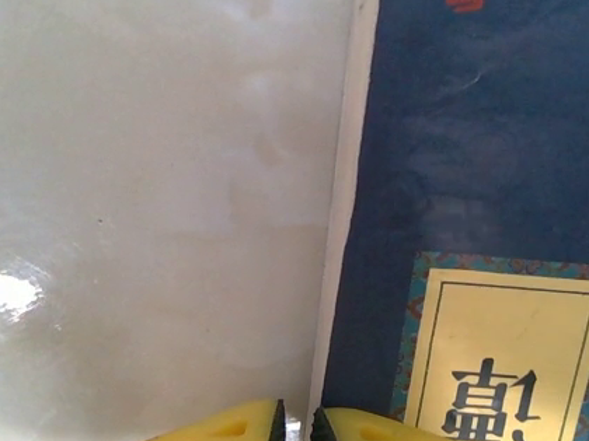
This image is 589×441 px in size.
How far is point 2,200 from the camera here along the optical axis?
0.084 meters

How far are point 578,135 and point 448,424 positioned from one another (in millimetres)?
49

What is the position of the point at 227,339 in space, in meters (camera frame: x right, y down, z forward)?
(-0.011, 0.020, 0.092)

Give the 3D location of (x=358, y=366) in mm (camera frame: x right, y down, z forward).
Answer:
(10, 23, 86)

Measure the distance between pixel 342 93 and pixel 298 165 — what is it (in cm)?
1.3

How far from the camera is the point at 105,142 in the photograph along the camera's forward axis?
0.272 feet

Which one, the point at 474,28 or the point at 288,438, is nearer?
the point at 474,28

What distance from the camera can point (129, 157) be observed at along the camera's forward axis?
8.4 centimetres

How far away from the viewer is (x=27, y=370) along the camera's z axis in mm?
90

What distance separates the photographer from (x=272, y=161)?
0.282ft

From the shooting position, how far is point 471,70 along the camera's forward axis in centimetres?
7.6

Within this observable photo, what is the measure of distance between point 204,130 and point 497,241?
4.7 cm

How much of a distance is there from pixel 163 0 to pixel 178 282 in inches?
1.67

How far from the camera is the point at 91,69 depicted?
8.0cm

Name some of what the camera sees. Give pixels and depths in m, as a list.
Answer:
- navy book [536,98]: 0.077 m

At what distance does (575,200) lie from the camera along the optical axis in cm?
8.1
